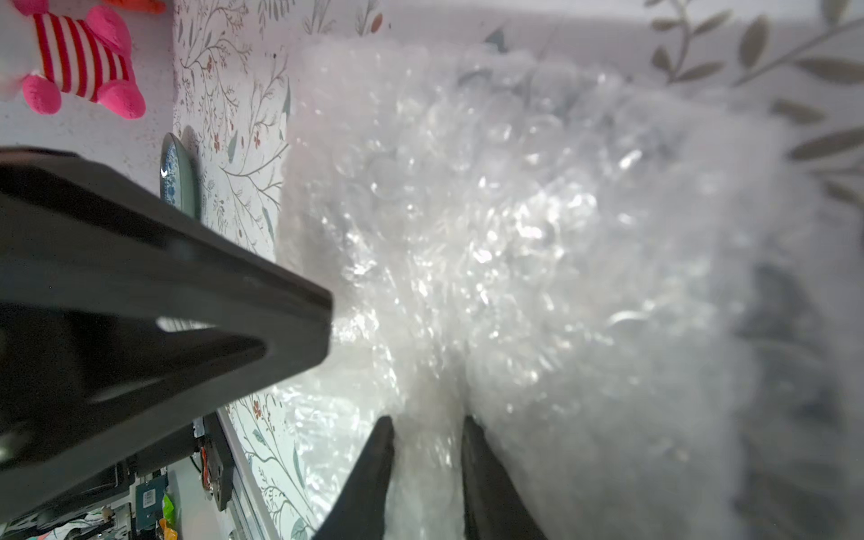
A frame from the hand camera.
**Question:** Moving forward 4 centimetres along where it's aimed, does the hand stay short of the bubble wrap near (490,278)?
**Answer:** no

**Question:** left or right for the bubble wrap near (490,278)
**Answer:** right

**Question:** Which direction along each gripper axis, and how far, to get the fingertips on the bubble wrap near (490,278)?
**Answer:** 1.8 centimetres to the right / 4.3 centimetres up / 1.9 centimetres forward

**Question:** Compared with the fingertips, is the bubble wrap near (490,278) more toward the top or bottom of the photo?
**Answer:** top

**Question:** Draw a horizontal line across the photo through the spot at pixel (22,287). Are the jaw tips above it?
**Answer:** no

